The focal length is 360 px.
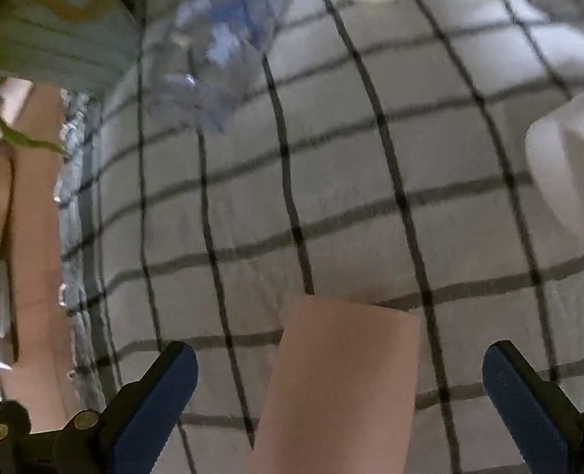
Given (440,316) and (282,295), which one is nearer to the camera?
(440,316)

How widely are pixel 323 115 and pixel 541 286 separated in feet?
0.521

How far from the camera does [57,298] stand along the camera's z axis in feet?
1.013

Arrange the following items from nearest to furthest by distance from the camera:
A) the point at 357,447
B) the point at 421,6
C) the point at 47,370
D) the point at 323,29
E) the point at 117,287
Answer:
the point at 357,447 → the point at 421,6 → the point at 323,29 → the point at 117,287 → the point at 47,370

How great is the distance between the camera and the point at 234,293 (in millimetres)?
218

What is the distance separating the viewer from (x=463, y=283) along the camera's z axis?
167 mm

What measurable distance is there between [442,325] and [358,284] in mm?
50

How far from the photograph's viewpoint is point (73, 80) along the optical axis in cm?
28.0

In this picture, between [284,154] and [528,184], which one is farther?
[284,154]

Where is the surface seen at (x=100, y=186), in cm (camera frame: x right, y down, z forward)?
(-17.4, -4.5, 29.1)

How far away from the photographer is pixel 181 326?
0.760 feet

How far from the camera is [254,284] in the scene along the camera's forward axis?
0.214m

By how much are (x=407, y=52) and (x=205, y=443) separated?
0.290 metres

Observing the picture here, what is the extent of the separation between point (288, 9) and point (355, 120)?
0.121 m

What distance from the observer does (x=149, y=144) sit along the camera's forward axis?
27.1 centimetres

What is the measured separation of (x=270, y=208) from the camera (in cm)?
21.6

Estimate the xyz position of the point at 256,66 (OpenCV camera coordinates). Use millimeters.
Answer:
(-26, -113, 221)

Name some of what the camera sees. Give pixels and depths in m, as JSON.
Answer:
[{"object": "checked tablecloth", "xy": [450, 214], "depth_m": 0.174}, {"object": "pink cup", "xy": [336, 415], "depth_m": 0.127}]
